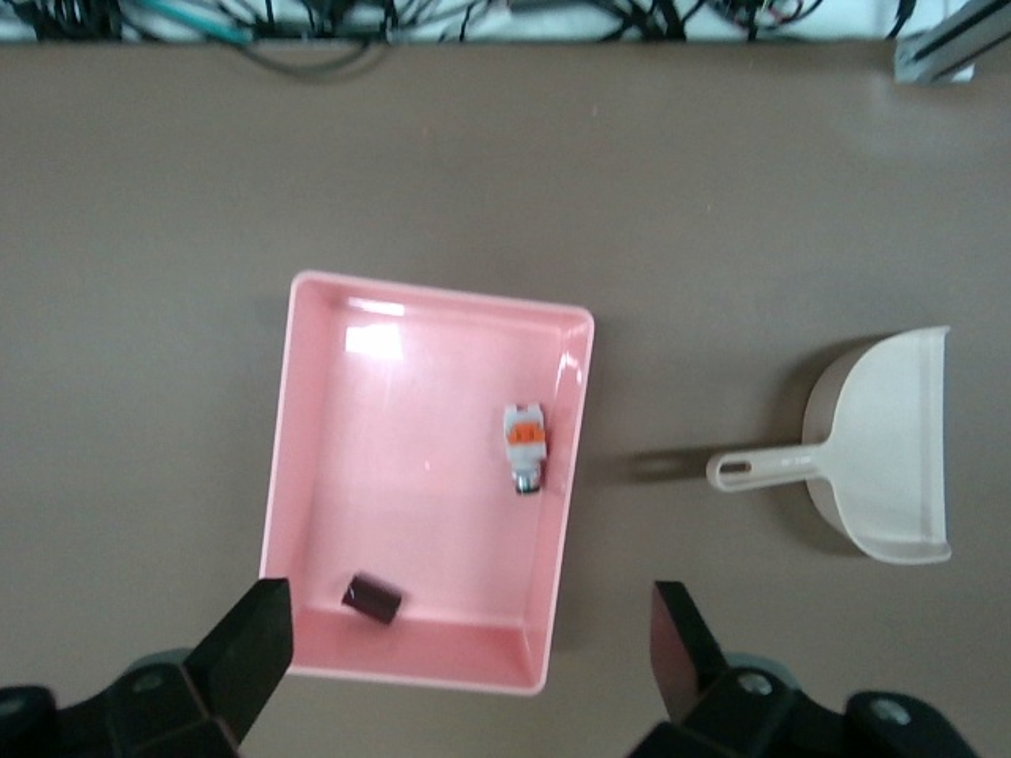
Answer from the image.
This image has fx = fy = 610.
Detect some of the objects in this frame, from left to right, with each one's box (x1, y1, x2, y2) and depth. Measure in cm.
- pink plastic tray: [261, 272, 594, 695], 58.6 cm
- white dustpan: [708, 327, 951, 564], 61.6 cm

